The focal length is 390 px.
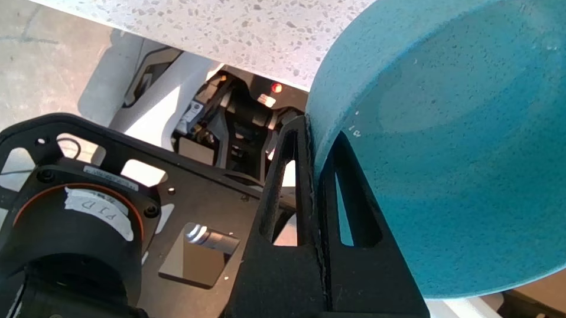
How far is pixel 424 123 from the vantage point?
0.176m

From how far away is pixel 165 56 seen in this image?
35.04 inches

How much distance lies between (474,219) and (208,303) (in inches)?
10.82

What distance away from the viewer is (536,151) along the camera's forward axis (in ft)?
0.527

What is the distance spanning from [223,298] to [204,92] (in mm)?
618

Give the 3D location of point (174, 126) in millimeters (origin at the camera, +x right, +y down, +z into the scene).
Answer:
(-270, -81, 941)

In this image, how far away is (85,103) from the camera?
3.426 ft

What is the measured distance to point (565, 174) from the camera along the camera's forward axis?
0.499 ft

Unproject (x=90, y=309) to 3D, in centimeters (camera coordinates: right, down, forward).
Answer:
(-9.5, 7.4, 18.7)

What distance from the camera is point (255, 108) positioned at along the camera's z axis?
92.3 cm

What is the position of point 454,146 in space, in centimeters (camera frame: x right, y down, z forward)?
(7.8, -0.6, 17.7)

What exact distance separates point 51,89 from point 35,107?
0.068 meters

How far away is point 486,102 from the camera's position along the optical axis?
16.5 centimetres

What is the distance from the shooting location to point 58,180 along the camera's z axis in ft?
0.834

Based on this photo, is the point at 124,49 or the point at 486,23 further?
the point at 124,49

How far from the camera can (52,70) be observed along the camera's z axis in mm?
977

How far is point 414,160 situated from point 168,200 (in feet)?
0.673

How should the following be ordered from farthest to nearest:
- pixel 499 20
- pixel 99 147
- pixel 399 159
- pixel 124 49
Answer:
pixel 124 49
pixel 99 147
pixel 399 159
pixel 499 20

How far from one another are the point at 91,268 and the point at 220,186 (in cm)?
12.8

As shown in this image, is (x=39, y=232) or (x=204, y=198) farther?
(x=204, y=198)

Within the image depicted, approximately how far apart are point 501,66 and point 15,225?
0.921ft

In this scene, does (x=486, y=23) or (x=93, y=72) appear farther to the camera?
(x=93, y=72)

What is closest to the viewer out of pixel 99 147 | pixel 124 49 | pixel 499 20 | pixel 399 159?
pixel 499 20
